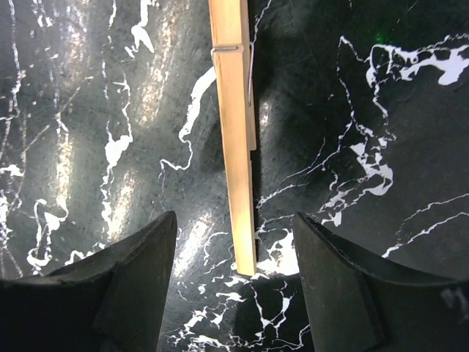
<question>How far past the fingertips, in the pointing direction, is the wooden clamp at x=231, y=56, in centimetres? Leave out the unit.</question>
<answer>2.8</answer>
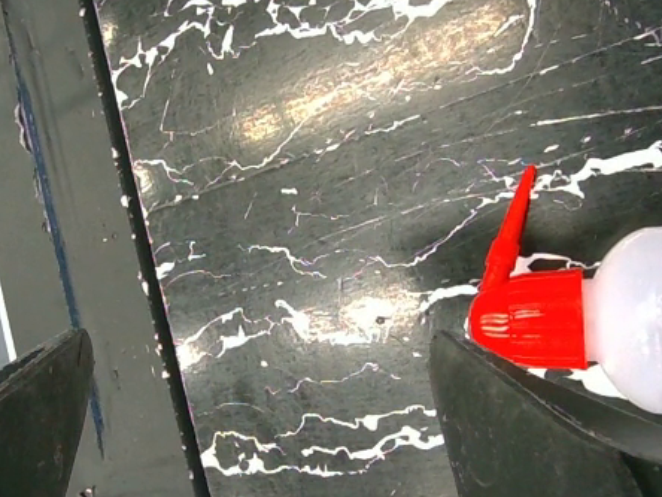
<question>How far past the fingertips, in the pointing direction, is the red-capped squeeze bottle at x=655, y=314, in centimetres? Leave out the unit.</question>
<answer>1.7</answer>
